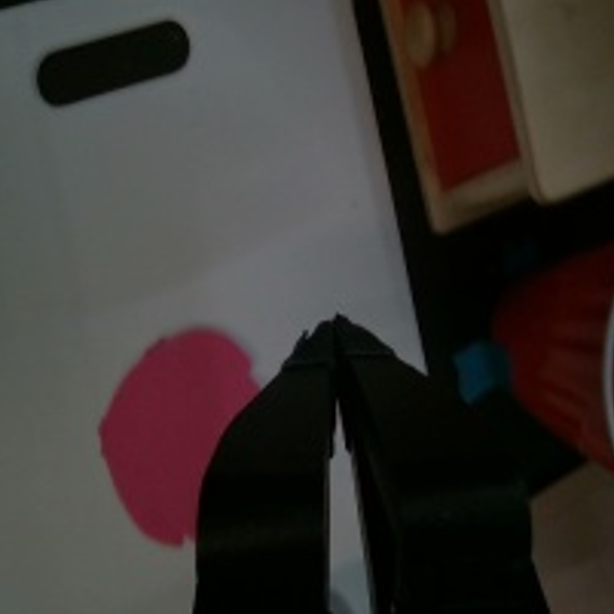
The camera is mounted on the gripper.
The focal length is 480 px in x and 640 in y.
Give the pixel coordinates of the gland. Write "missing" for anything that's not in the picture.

missing

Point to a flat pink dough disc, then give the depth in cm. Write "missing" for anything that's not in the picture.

(175, 438), 27.3 centimetres

